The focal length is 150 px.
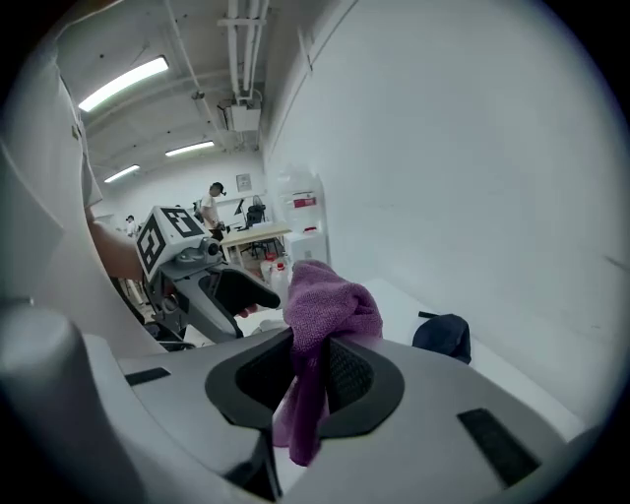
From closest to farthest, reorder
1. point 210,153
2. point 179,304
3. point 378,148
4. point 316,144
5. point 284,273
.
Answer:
point 179,304 < point 378,148 < point 316,144 < point 284,273 < point 210,153

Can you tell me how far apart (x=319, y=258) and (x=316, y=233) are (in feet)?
0.63

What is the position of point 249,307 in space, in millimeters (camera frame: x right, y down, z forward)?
(-106, 91, 224)

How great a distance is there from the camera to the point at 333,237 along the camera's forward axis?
1048mm

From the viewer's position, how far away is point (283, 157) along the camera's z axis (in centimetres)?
177.3

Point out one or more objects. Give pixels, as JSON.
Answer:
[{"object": "purple cloth", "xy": [326, 299]}]

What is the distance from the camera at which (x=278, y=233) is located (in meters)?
1.84

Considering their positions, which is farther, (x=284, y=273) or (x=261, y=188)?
(x=261, y=188)

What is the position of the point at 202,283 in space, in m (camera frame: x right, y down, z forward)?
(-0.131, 0.036, 0.148)

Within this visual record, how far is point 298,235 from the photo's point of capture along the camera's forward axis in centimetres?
112.7

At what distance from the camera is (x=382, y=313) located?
431mm

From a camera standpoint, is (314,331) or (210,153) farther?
(210,153)

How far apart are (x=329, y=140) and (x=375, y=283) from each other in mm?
842

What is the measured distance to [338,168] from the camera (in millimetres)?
788

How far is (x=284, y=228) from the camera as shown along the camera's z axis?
1.95m

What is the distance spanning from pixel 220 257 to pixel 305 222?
3.011 feet

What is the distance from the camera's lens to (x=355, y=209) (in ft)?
2.44

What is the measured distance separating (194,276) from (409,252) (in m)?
0.60
